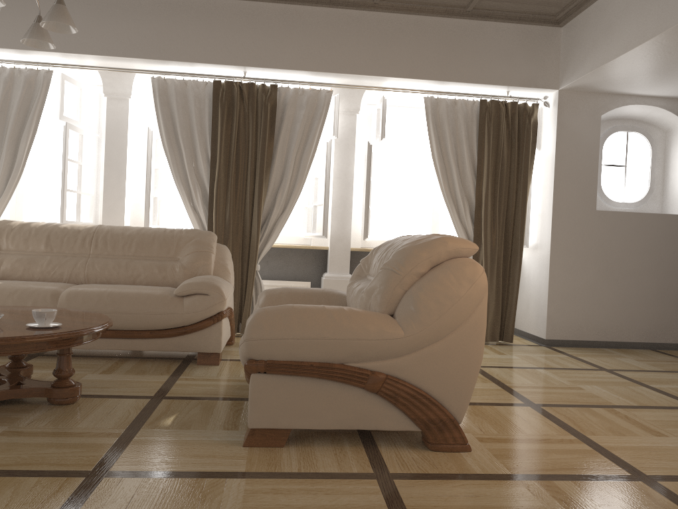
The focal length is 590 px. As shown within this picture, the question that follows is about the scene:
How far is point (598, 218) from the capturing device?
210 inches

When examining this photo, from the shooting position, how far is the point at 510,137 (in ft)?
17.6

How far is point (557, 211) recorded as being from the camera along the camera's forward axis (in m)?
5.29

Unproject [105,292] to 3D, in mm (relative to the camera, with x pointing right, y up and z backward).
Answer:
(-1505, -247, -3804)

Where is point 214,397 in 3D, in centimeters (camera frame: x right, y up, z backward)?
(-65, -75, -308)

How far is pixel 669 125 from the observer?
18.2ft

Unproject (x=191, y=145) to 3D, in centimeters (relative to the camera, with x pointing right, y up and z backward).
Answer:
(-130, 96, -518)

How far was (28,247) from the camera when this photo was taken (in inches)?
169

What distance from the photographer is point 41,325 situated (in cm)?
267

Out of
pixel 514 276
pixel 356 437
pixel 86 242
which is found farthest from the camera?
pixel 514 276

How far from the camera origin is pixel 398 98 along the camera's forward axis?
5.82 meters

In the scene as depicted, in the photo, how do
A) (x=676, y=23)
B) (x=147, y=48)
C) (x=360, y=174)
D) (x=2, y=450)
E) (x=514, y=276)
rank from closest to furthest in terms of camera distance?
1. (x=2, y=450)
2. (x=676, y=23)
3. (x=147, y=48)
4. (x=514, y=276)
5. (x=360, y=174)

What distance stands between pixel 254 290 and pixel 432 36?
2.72 meters

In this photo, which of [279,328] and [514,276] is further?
[514,276]

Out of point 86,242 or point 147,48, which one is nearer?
point 86,242

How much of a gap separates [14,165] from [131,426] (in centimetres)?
342

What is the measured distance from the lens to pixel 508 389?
11.7 ft

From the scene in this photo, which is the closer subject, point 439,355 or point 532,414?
point 439,355

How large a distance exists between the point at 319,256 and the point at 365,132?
4.43 feet

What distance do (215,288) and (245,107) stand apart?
6.46 ft

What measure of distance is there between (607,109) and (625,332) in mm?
2028

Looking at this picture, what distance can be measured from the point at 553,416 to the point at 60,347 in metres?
2.41

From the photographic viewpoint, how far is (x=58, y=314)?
310 cm
